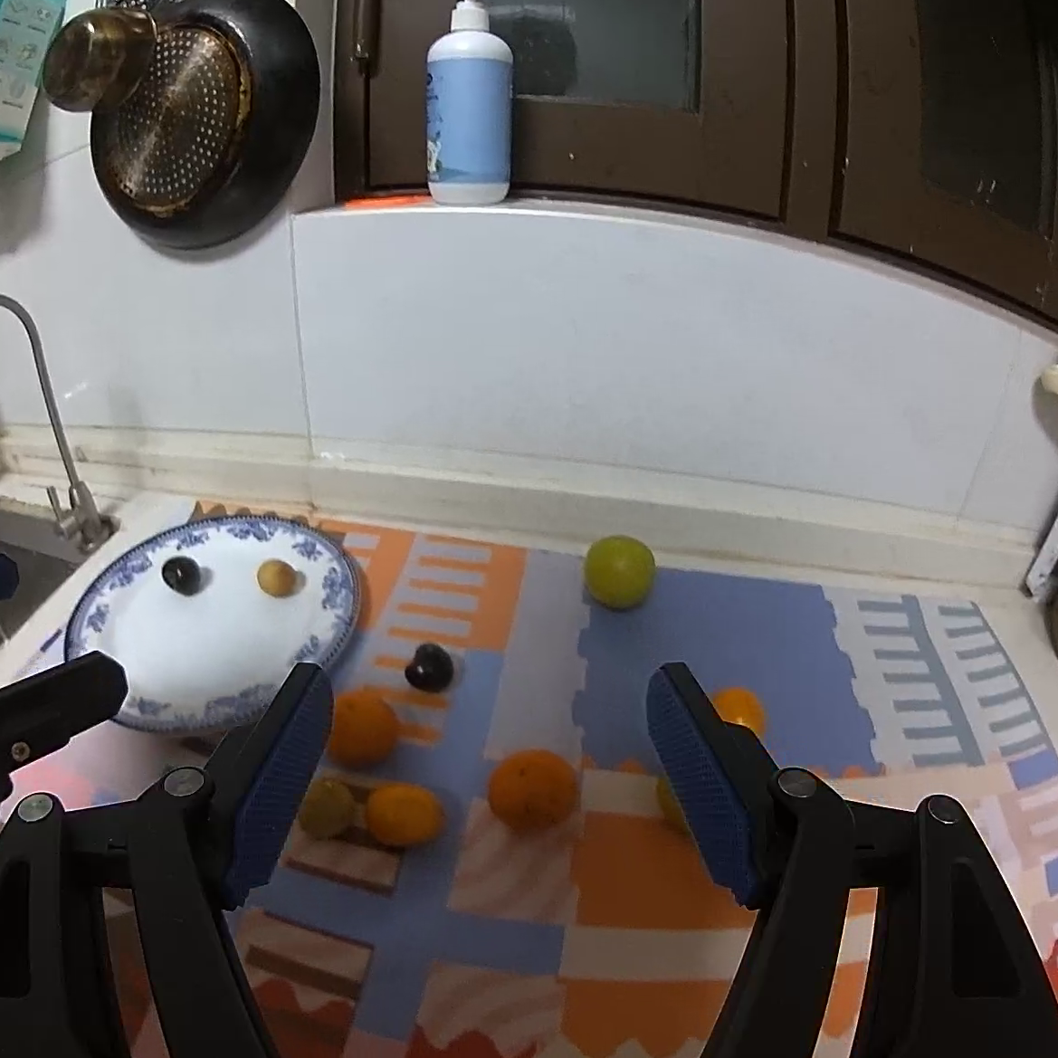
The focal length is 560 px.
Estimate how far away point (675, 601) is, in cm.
37.7
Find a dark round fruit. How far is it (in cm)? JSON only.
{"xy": [433, 665], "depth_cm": 30.2}
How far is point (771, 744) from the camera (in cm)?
27.3
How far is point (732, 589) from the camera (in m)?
0.39
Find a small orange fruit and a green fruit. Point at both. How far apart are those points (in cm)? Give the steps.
Small orange fruit: at (534, 784), depth ≈ 22.6 cm
Green fruit: at (619, 567), depth ≈ 35.1 cm
Offset across the image ≈ 10.6 cm
Depth offset = 35.1 - 22.6 = 12.5 cm
Distance = √(offset across the image² + depth offset²) = √(10.6² + 12.5²) = 16.4 cm
